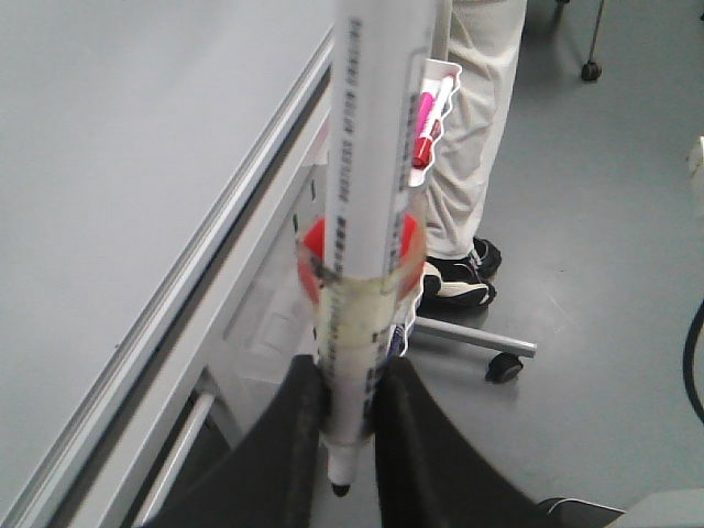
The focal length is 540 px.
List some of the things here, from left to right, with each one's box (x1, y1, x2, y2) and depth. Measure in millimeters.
red marker: [413, 76, 454, 169]; 517 mm
black shoe: [422, 257, 496, 308]; 1138 mm
black shoe: [468, 238, 502, 279]; 1231 mm

